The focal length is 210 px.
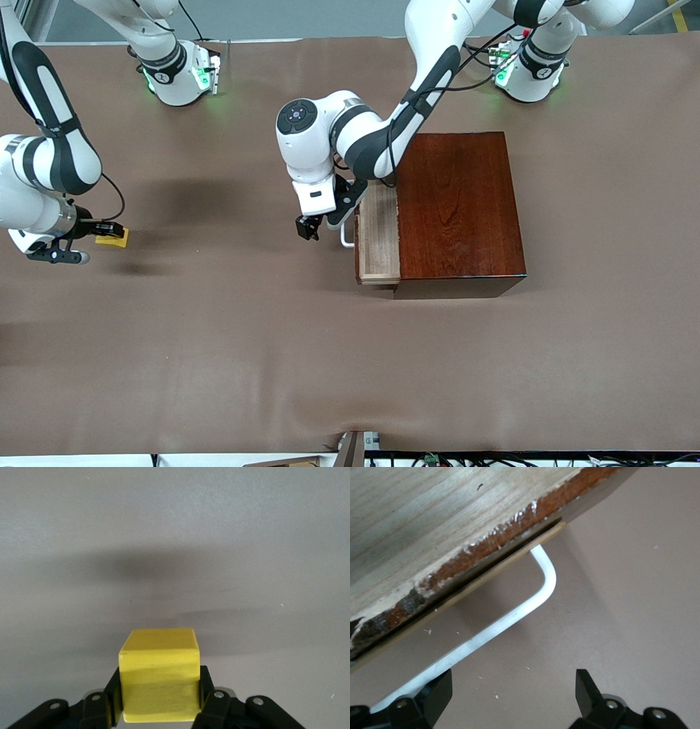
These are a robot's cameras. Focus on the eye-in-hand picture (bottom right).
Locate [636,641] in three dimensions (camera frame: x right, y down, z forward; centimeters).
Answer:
(15.1, 5.7, 29.0)

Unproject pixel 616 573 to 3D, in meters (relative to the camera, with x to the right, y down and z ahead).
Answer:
(0.122, -0.036, 0.287)

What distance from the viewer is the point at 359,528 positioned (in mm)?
177

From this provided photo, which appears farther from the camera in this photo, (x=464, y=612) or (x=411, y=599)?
(x=464, y=612)

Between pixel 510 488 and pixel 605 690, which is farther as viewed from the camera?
pixel 605 690

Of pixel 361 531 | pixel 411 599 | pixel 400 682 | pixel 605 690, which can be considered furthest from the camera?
pixel 605 690

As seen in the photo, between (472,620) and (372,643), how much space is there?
170mm

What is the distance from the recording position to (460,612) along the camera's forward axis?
271mm

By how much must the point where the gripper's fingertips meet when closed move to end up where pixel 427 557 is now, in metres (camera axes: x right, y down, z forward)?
(-0.075, -0.099, 0.016)

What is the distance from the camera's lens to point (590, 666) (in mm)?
285

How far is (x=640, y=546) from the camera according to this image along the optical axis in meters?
0.289

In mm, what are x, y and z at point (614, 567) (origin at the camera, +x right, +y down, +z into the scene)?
(118, -44, 286)

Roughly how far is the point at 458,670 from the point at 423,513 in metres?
0.189

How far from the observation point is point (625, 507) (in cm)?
28.6

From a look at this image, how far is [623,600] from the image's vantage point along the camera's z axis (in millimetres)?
288

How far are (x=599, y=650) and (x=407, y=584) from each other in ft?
0.844

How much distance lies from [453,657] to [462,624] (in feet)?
0.491

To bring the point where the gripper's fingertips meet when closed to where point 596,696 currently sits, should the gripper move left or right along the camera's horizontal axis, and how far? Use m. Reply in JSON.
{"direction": "right", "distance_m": 0.049}

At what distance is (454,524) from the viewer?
180 mm

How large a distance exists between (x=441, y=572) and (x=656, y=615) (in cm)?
29.7

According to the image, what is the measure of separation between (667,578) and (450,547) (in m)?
0.284

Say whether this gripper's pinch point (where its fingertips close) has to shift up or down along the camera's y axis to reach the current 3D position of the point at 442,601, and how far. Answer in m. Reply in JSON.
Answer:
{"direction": "up", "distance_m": 0.062}

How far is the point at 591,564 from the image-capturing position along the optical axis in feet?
0.931

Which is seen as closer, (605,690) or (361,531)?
(361,531)

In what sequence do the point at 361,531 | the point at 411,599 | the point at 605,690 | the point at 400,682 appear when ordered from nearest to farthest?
the point at 411,599
the point at 361,531
the point at 400,682
the point at 605,690

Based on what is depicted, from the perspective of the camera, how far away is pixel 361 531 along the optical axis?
178mm

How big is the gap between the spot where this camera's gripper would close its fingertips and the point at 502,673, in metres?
0.119
